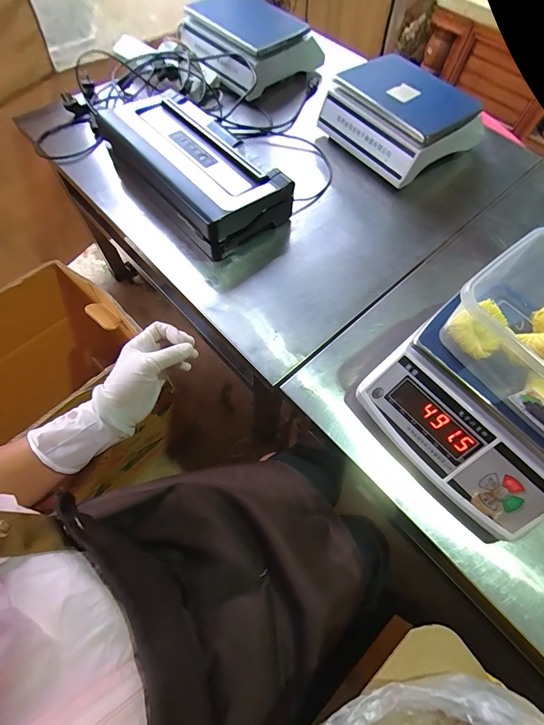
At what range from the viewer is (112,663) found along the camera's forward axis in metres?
0.170

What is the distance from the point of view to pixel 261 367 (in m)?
0.538

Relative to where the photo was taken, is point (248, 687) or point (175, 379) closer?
point (248, 687)

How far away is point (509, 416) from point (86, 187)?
2.935 feet

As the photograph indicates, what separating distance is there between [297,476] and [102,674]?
0.377 meters

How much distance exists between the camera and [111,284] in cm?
125.8

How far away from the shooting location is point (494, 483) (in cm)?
42.2

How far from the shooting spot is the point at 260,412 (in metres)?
1.010

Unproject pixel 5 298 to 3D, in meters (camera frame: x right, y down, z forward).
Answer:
(-0.512, -0.122, 0.636)

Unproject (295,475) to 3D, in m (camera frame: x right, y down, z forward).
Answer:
(0.036, 0.178, 0.520)

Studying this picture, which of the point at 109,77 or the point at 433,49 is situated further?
the point at 433,49

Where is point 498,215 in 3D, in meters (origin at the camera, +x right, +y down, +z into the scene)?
(0.504, -0.328, 0.739)

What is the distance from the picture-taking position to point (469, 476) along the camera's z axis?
435mm

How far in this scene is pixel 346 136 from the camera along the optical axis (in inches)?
30.14

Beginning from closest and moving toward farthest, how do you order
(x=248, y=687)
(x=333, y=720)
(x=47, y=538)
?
(x=47, y=538)
(x=333, y=720)
(x=248, y=687)

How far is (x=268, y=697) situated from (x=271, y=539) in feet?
0.520

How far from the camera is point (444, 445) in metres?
0.448

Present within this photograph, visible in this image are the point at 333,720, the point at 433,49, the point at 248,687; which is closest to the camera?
the point at 333,720

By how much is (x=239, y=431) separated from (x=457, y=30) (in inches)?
80.56

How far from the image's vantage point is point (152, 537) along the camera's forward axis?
1.383 feet

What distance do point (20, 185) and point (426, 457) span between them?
1042 mm

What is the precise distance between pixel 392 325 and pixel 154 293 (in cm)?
94.2

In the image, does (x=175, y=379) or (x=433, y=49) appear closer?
(x=175, y=379)
